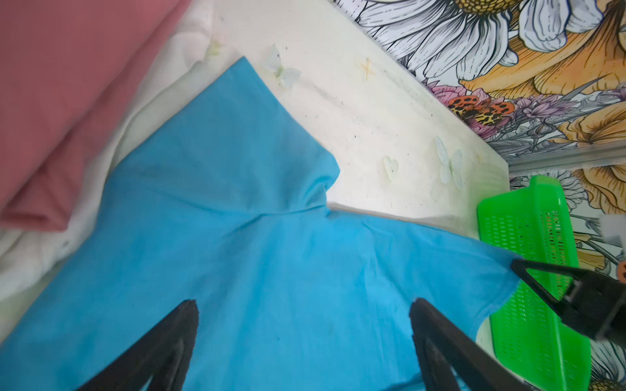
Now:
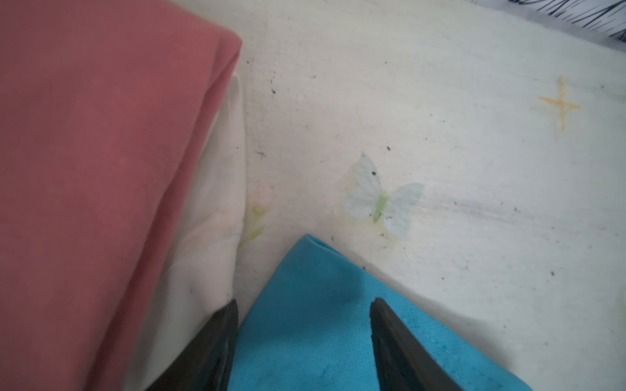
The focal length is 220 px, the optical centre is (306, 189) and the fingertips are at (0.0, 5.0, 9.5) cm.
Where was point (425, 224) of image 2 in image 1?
[300, 90]
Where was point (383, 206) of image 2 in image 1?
[281, 72]
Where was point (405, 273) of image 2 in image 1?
[288, 105]
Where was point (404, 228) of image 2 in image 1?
[290, 86]
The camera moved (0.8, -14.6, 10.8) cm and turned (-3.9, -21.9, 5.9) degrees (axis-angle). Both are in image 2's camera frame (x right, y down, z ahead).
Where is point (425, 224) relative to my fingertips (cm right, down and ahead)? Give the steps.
Same point in image 1: (300, 90)
Lens distortion: small, but non-square pixels can throw off triangulation
Depth ≈ 12.2 cm
Right of the camera = (x − centre x) × depth / focal length = (425 − 306) × 12.2 / 220 = 6.6 cm
Down from the camera = (y − centre y) × depth / focal length = (224 − 189) × 12.2 / 220 = 1.9 cm
Offset = (right, down, depth) − fingertips = (6.6, 1.9, 12.2) − (0.0, 5.0, 9.5) = (6.6, -3.1, 2.7) cm
Between the fingers? no
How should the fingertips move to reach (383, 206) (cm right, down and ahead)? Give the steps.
Same point in image 1: (281, 72)
Lens distortion: small, but non-square pixels can throw off triangulation
Depth ≈ 11.8 cm
Right of the camera = (x − centre x) × depth / focal length = (383 − 306) × 11.8 / 220 = 4.1 cm
Down from the camera = (y − centre y) × depth / focal length = (206 − 189) × 11.8 / 220 = 0.9 cm
Offset = (right, down, depth) − fingertips = (4.1, 0.9, 11.8) − (0.0, 5.0, 9.5) = (4.1, -4.1, 2.3) cm
Between the fingers? no
